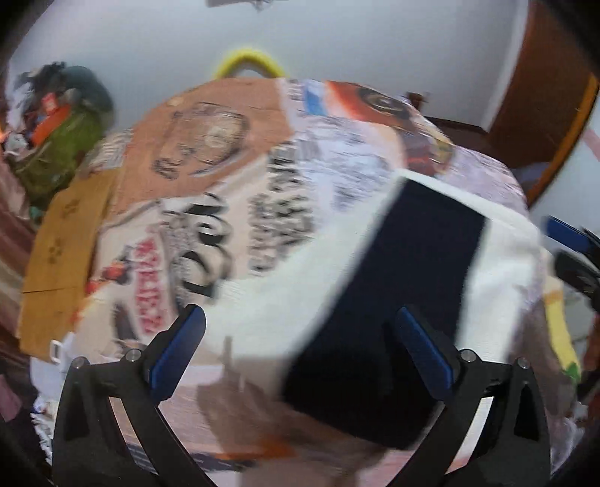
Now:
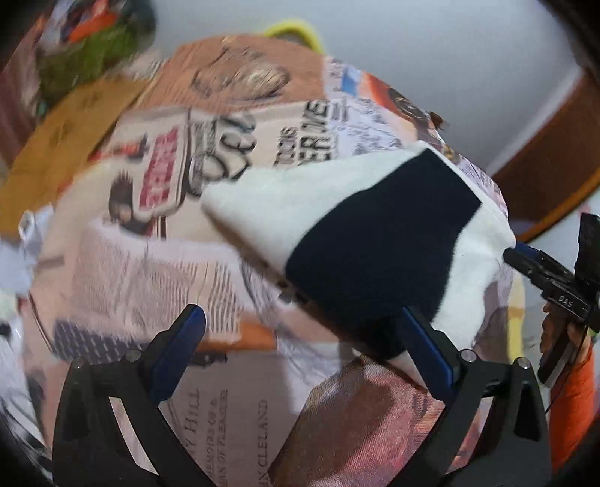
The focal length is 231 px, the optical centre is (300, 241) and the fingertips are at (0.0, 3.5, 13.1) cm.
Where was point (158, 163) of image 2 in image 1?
[144, 280]
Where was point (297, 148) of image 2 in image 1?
[274, 219]
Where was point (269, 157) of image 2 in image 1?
[248, 243]
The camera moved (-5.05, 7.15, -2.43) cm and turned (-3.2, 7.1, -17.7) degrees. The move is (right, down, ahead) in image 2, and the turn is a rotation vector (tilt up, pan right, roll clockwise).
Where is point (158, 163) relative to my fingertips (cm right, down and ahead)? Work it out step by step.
Match in image 1: (144, 280)
Lens distortion: too large to triangulate
Depth by eye ~ 25.1 cm
Right of the camera ~ -18.9 cm
Down from the camera ~ -10.5 cm
From the fingertips = (right, down, depth) - fingertips = (-18.9, -10.5, 25.1) - (0.0, 3.5, 13.1) = (-18.9, -14.0, 12.0) cm
Would closing now pinch that exact spot? no
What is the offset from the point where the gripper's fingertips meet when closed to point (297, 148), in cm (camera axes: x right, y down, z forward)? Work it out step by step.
Match in image 1: (274, 219)
Lens distortion: too large to triangulate
Depth by eye ~ 29.4 cm
Right of the camera ~ -0.4 cm
Down from the camera ~ -12.7 cm
From the fingertips = (right, down, depth) - fingertips = (-0.4, -12.7, 29.4) - (0.0, 3.5, 13.1) = (-0.4, -16.2, 16.3) cm
Would closing now pinch that exact spot? no
